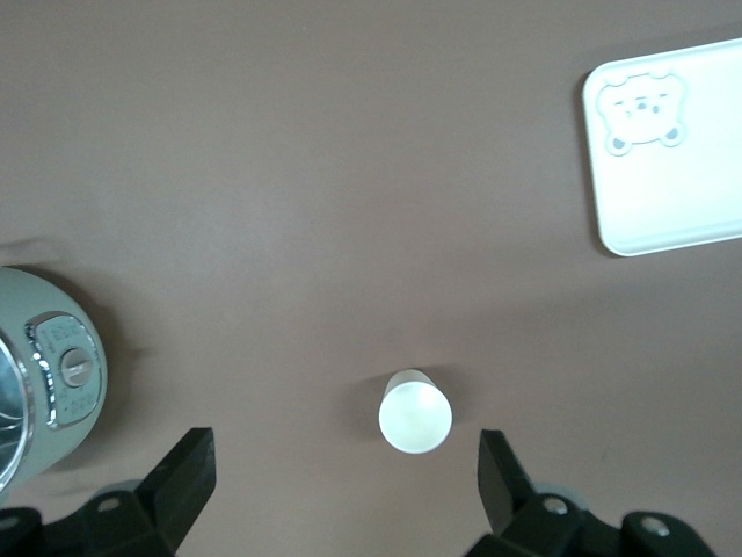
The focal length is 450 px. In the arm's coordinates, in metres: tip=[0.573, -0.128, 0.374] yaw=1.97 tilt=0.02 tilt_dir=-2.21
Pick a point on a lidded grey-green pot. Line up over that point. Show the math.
Lidded grey-green pot: at (46, 371)
Going straight down, the gripper lands at: (370, 313)
Offset right in the image: about -0.318 m
Offset up in the image: about -0.038 m
Image right, in the arm's axes = (cos(yaw), sin(yaw)) = (cos(1.97), sin(1.97)) = (-0.389, 0.921)
Image up, in the arm's axes = (-sin(yaw), cos(yaw)) = (-0.921, -0.389)
Move = offset right * image right + offset up * image up = -0.318 * (-0.389, 0.921) + (-0.038) * (-0.921, -0.389) = (0.159, -0.278) m
Goal = tip + move = (0.573, -0.128) + (0.159, -0.278) = (0.732, -0.406) m
Distance to move = sqrt(0.159^2 + (-0.278)^2) = 0.320 m
Lined up to begin with (within 0.02 m)? 0.320 >= 0.02, so no
